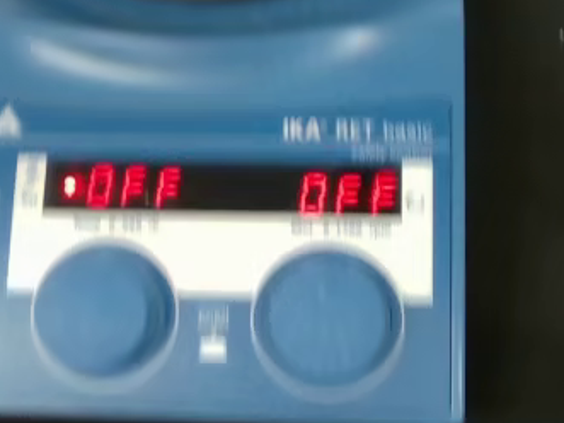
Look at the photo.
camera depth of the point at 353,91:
31.0 cm
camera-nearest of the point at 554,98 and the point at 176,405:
The point at 176,405
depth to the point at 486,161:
35.3 cm
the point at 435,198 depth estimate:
29.6 cm
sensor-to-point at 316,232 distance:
29.4 cm
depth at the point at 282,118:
30.8 cm
